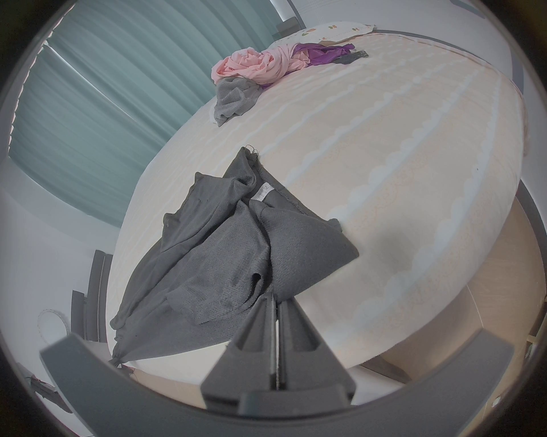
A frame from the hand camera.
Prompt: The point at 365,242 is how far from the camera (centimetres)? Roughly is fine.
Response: 11

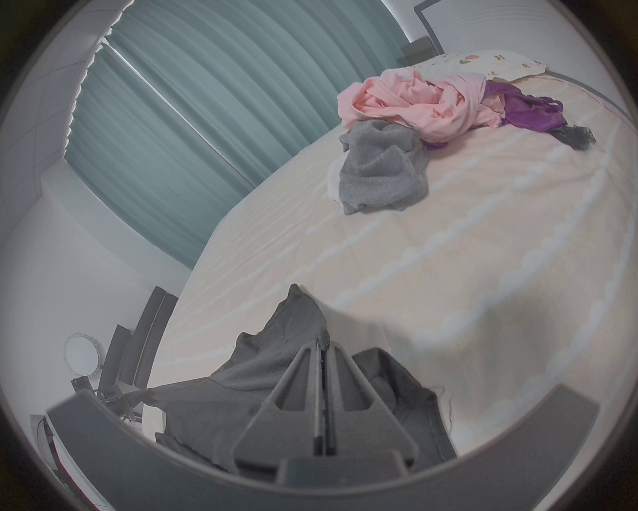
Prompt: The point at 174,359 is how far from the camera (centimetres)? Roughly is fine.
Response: 38

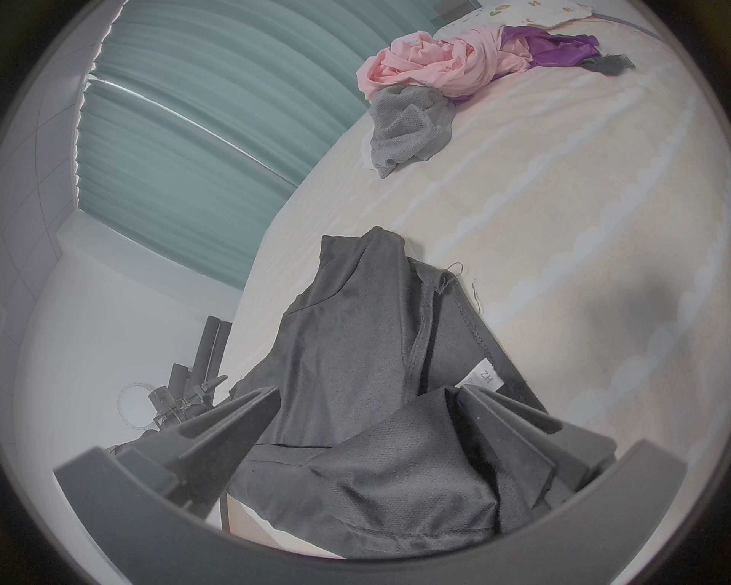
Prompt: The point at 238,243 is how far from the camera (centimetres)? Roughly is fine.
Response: 178

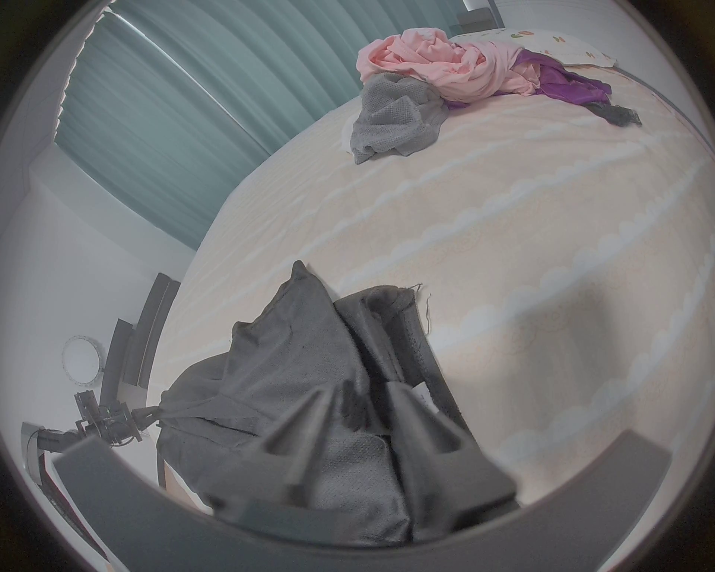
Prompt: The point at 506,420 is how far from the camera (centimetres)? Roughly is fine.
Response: 7

